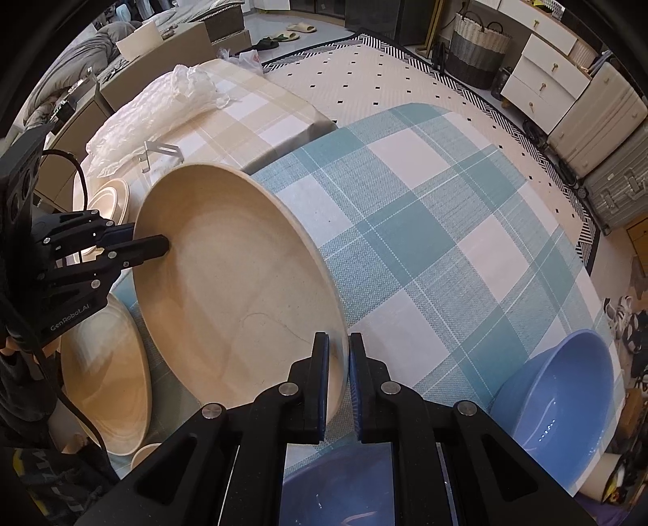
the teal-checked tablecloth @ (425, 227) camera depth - 23 centimetres
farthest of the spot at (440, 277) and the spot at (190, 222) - The spot at (440, 277)
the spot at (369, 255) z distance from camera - 22 centimetres
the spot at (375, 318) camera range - 20 centimetres
